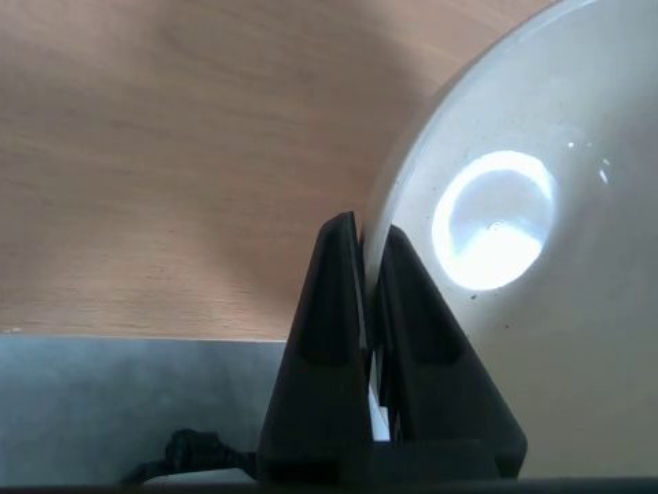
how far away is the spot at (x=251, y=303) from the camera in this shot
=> 0.161 m
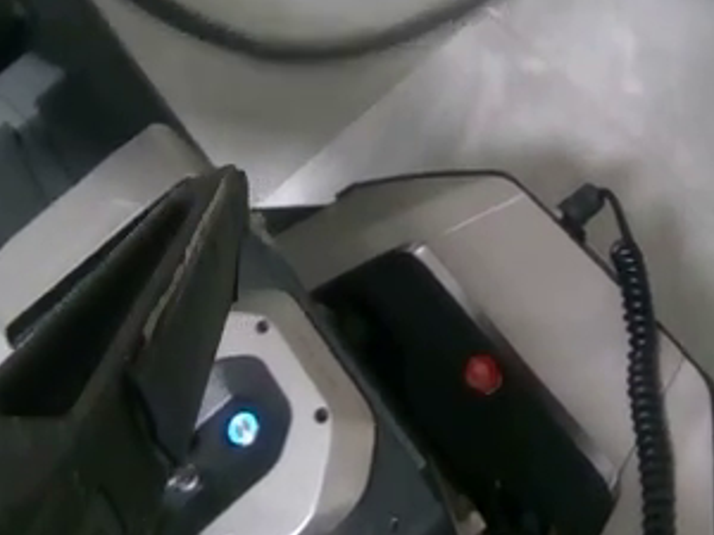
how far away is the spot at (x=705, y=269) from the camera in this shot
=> 0.756 m
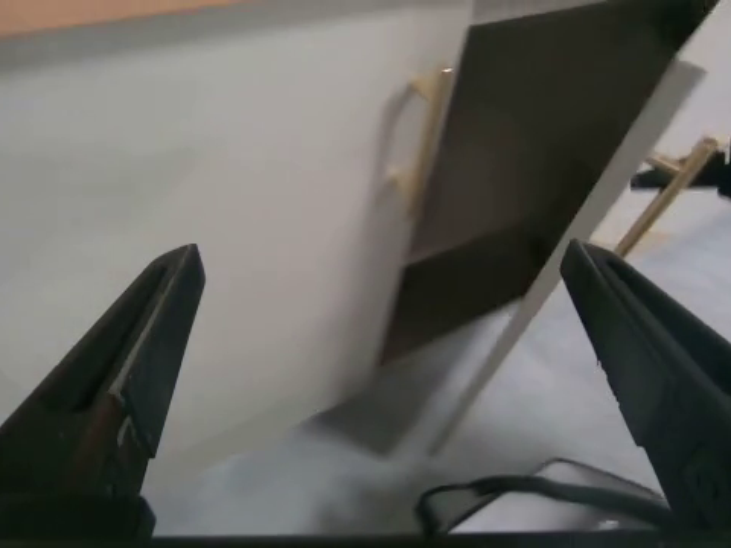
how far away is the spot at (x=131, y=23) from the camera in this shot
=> 0.222 m
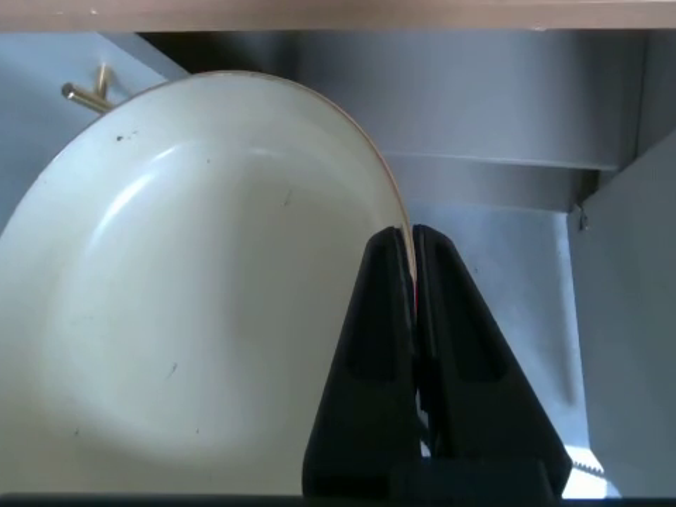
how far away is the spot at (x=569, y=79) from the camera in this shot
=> 0.502 m
